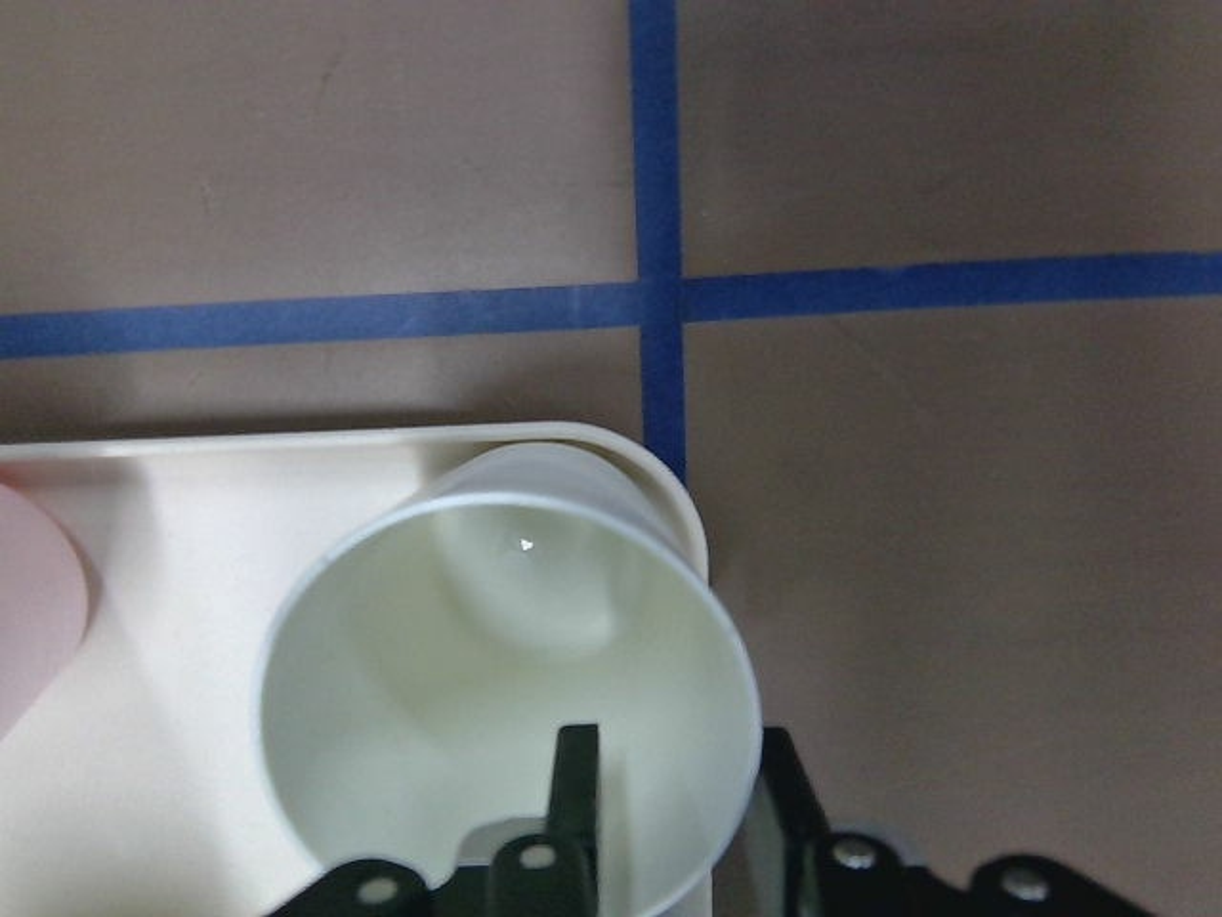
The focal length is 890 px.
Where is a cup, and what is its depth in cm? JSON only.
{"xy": [524, 600], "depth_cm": 21.3}
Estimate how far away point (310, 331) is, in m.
0.20
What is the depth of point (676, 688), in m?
0.18
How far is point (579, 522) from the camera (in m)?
0.21
